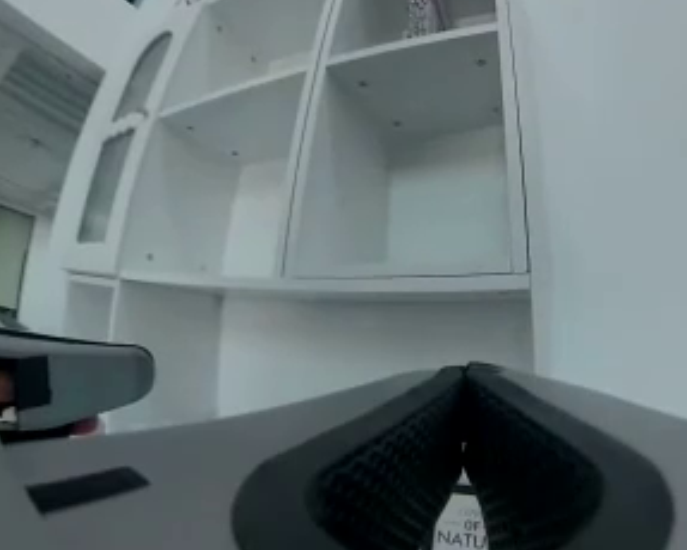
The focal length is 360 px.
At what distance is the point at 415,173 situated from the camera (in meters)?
0.644

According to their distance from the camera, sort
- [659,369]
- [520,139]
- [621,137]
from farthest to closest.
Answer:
[621,137] > [659,369] > [520,139]

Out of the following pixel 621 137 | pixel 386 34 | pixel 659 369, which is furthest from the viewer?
pixel 386 34

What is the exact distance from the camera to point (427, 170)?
24.86 inches

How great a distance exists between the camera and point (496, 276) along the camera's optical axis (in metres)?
0.322

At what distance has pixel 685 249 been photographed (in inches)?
15.35

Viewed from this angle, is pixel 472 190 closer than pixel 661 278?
No

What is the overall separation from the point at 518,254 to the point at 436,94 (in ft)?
1.086

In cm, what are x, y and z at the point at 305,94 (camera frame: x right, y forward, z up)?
(-6.6, 49.1, 25.2)

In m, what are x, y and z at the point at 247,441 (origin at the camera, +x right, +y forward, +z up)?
(-0.019, 0.072, -0.032)

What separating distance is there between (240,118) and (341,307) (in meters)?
0.403

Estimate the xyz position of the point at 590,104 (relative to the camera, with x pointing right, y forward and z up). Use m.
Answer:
(0.426, 0.487, 0.295)

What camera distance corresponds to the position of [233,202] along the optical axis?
2.914 ft

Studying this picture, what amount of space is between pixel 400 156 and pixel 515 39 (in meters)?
0.348

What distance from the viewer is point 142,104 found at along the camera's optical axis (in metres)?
0.766

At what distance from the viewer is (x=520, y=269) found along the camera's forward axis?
308mm

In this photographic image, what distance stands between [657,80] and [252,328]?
3.104ft

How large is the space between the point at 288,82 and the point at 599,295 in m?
0.594

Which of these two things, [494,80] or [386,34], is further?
[386,34]

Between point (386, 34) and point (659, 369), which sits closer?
point (659, 369)

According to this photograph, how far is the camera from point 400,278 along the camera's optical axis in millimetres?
372

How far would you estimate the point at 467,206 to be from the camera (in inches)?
22.96

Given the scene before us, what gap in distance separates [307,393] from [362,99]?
0.535 m
